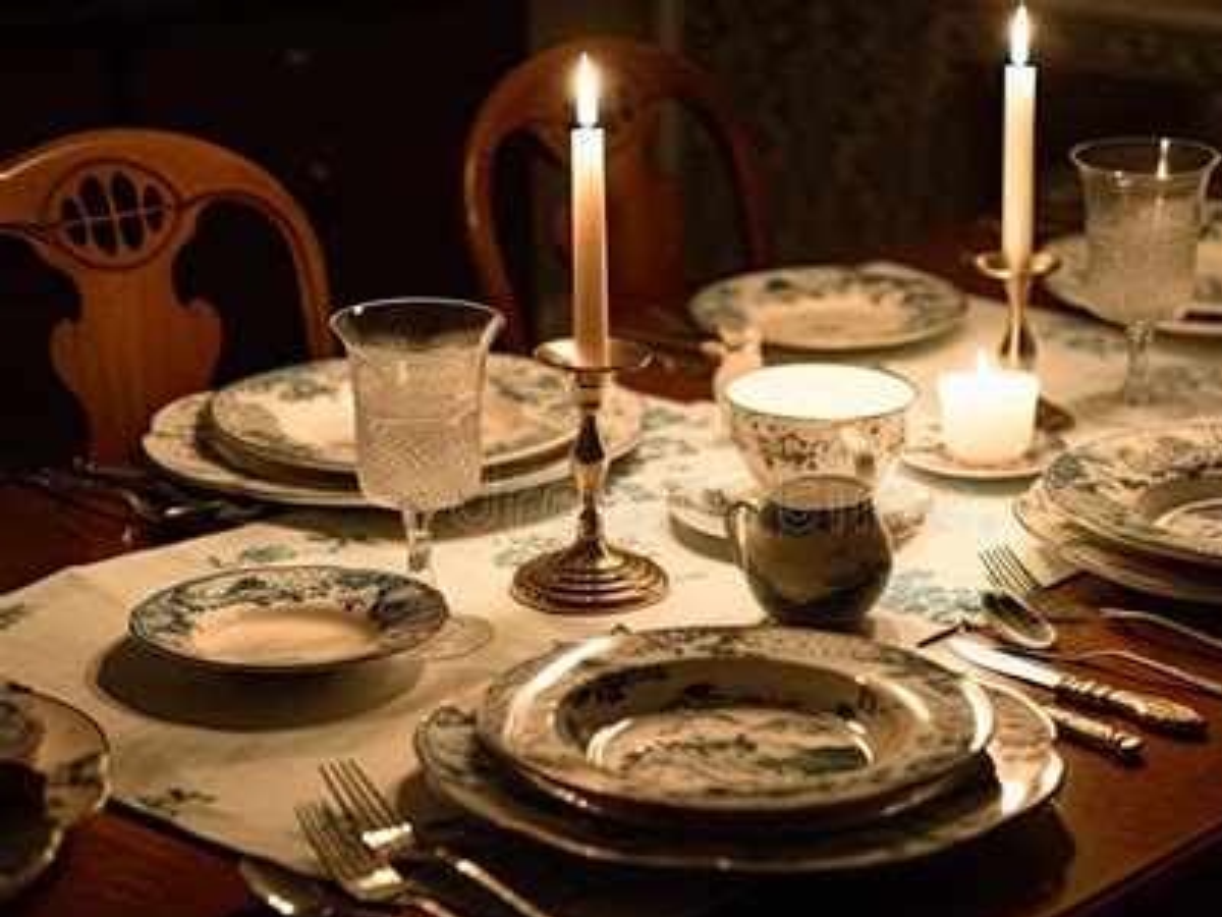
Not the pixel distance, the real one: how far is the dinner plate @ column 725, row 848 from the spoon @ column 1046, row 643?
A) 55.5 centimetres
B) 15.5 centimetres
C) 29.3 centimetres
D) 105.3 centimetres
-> C
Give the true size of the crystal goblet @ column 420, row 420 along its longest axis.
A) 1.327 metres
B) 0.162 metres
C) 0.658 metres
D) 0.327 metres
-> B
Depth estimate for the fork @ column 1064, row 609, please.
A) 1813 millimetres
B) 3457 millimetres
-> A
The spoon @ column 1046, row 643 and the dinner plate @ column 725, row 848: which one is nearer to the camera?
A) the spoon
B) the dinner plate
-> B
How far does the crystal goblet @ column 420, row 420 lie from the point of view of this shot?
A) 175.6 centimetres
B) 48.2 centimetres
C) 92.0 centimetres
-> A
